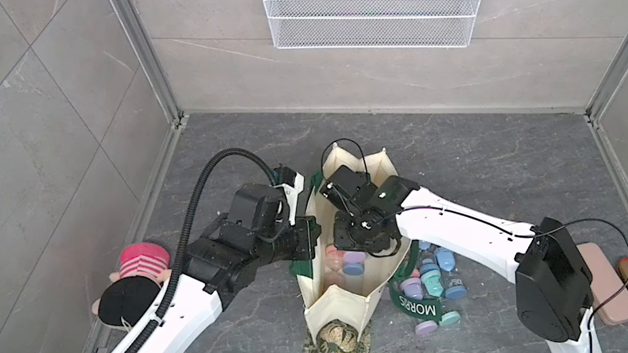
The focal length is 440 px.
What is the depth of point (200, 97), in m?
1.23
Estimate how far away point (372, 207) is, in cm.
62.9
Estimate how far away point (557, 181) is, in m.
1.09
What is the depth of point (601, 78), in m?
1.19
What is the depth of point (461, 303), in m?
0.90
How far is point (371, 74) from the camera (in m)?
1.18
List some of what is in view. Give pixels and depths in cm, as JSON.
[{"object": "white wire mesh basket", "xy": [331, 15], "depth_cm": 89.9}, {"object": "teal hourglass middle pile", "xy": [430, 277], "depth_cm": 89.1}]
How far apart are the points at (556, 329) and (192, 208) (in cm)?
46.6
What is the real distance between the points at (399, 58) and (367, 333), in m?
0.67
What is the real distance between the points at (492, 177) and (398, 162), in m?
0.24
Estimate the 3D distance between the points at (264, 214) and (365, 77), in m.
0.66
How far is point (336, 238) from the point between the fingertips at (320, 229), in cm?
3.3
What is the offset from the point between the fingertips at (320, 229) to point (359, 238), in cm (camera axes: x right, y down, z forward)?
7.1, 0.9, -3.8
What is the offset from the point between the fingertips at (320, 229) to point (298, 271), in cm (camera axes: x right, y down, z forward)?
-2.7, 5.4, -7.7
